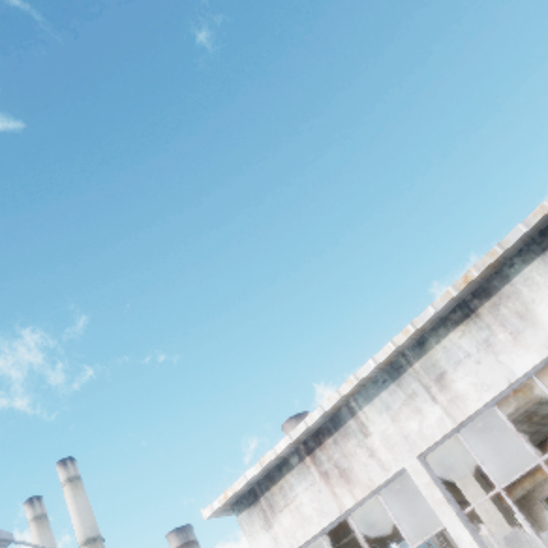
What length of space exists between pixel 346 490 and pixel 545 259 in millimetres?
6341

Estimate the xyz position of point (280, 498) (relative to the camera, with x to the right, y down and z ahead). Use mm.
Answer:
(117, 5530, 14487)

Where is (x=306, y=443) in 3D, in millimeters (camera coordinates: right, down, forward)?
(735, 4120, 14338)

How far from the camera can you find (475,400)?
1216 centimetres

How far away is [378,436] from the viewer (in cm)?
1325

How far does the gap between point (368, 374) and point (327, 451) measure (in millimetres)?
2199

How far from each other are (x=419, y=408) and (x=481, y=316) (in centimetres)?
227

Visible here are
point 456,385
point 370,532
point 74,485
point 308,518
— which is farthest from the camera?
point 74,485

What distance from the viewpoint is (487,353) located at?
12.2 m

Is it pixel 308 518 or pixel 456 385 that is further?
pixel 308 518

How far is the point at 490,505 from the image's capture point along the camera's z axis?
47.1ft

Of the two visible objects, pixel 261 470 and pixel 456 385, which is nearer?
pixel 456 385

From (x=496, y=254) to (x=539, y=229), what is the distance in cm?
89

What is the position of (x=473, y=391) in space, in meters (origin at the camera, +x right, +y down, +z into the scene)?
(3.87, 2.36, 12.21)

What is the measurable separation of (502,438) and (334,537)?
10.9m

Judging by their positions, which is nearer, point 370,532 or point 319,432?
point 319,432

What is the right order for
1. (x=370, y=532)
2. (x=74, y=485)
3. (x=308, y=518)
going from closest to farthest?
(x=308, y=518), (x=370, y=532), (x=74, y=485)

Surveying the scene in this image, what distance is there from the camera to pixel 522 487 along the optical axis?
25.6 meters

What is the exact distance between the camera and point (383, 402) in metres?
13.3

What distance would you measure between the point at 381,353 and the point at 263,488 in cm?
480

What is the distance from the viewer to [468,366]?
12388mm

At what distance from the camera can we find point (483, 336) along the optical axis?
40.5 feet

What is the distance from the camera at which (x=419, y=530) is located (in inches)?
801
